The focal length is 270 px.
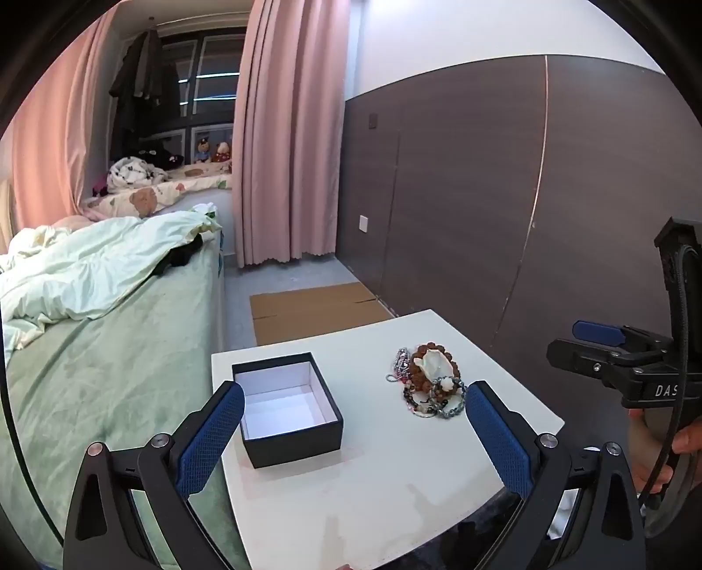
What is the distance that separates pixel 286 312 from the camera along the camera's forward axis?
52.62 inches

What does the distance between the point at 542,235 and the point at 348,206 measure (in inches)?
51.72

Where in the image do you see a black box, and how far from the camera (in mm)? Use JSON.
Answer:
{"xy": [293, 434], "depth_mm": 232}

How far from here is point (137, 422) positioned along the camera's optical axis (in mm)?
250

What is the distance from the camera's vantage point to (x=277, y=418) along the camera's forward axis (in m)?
0.308

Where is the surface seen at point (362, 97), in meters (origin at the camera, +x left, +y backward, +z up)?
(-0.057, -1.277, 1.248)

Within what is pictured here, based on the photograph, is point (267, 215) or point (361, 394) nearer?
point (361, 394)

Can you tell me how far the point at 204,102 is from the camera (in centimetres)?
169.6

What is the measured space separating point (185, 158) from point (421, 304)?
2453mm

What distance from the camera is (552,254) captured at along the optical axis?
1.869 feet

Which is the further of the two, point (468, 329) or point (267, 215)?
point (267, 215)

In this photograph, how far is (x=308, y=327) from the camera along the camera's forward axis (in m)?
1.243

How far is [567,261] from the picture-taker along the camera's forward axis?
528 mm

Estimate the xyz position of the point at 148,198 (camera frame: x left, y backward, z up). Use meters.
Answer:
(1.309, -1.265, 0.681)

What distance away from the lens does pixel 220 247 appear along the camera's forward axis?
3.880 feet

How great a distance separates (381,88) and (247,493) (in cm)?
163.2

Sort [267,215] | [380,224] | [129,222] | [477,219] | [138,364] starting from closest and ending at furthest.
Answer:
[138,364], [477,219], [129,222], [380,224], [267,215]

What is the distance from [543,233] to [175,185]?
189.2cm

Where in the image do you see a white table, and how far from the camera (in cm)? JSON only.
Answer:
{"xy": [386, 491], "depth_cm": 23.4}
